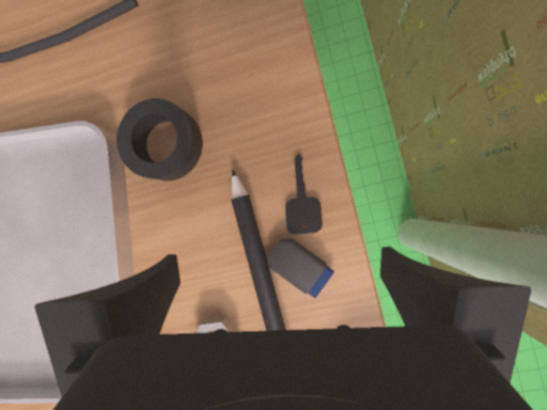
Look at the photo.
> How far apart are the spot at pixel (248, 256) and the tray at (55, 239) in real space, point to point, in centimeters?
That's roughly 14.8 centimeters.
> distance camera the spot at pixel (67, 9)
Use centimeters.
The spot at pixel (67, 9) sits about 23.0 centimeters away.
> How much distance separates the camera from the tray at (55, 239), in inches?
It's about 9.0 inches away.
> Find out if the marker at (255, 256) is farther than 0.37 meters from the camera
No
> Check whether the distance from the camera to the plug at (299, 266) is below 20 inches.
Yes
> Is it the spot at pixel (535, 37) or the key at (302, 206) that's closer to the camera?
The key at (302, 206) is the nearer one.
